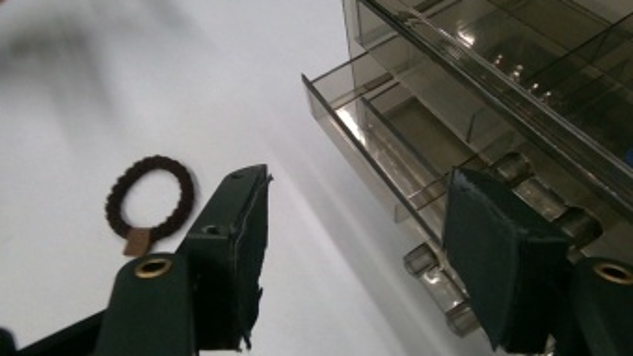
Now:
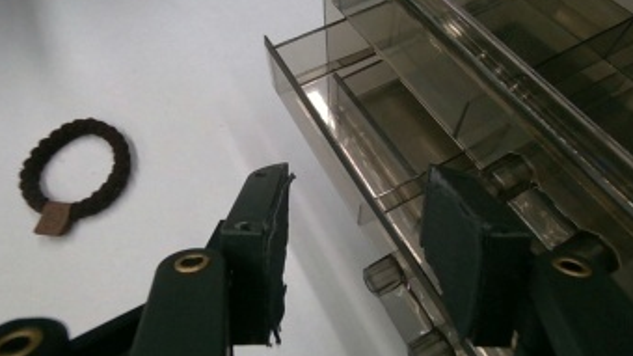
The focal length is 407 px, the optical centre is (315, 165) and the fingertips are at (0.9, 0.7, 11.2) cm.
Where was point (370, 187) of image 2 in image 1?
[402, 190]
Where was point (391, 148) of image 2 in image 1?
[416, 155]
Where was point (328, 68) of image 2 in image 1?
[356, 93]
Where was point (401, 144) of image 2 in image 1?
[424, 151]
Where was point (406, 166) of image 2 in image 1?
[431, 170]
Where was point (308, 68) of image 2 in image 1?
[339, 95]
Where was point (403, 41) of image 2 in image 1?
[416, 64]
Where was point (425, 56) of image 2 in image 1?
[434, 76]
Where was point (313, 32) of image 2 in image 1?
[341, 66]
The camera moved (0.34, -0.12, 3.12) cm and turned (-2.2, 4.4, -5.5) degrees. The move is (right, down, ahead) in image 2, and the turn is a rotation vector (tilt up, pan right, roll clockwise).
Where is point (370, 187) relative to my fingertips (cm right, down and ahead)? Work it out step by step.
Match in image 1: (402, 190)
Lens distortion: small
With the camera's turn undone = (402, 190) rotated by (2.2, -4.4, 5.5) degrees = (368, 181)
Shift in y = 181 − 187 = -6 px, too small to triangulate
Depth ≈ 12.8 cm
Right of the camera = (x − centre x) × depth ÷ focal length = (370 − 315) × 12.8 ÷ 407 = 1.7 cm
Down from the camera = (y − centre y) × depth ÷ focal length = (187 − 165) × 12.8 ÷ 407 = 0.7 cm
Offset = (right, down, depth) − fingertips = (1.7, 0.7, 12.8) − (0.9, 0.7, 11.2) = (0.8, 0.0, 1.6) cm
Would closing now pinch that exact spot? maybe
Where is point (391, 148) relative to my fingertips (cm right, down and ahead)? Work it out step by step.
Match in image 1: (416, 155)
Lens distortion: small
With the camera's turn undone = (416, 155) rotated by (2.2, -4.4, 5.5) degrees = (385, 148)
Shift in x = 385 − 391 = -6 px, too small to triangulate
Depth ≈ 17.2 cm
Right of the camera = (x − centre x) × depth ÷ focal length = (391 − 315) × 17.2 ÷ 407 = 3.2 cm
Down from the camera = (y − centre y) × depth ÷ focal length = (148 − 165) × 17.2 ÷ 407 = -0.7 cm
Offset = (right, down, depth) − fingertips = (3.2, -0.7, 17.2) − (0.9, 0.7, 11.2) = (2.3, -1.4, 6.0) cm
Would closing now pinch that exact spot? no
